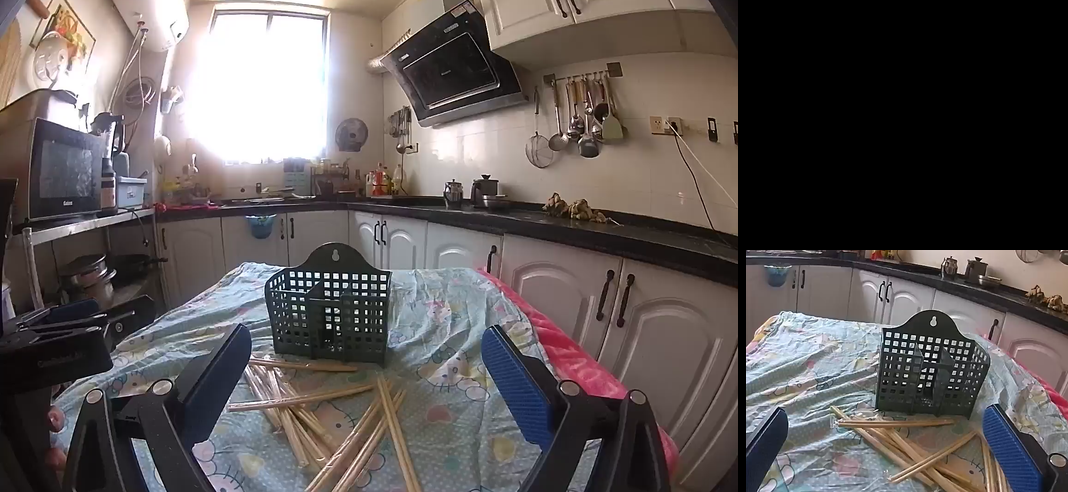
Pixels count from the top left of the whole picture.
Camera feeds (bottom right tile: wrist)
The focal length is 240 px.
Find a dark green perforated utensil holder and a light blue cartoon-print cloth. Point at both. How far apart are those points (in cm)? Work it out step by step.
Dark green perforated utensil holder: pixel (933, 370), depth: about 37.5 cm
Light blue cartoon-print cloth: pixel (812, 378), depth: about 43.7 cm
Difference in the image plane: about 21.3 cm
Depth difference = 43.7 - 37.5 = 6.2 cm
Total distance = sqrt(difference in the image plane^2 + depth difference^2) = sqrt(21.3^2 + 6.2^2) = 22.2 cm
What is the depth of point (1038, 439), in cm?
33.8
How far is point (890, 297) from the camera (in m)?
1.414
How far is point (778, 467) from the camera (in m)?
0.238
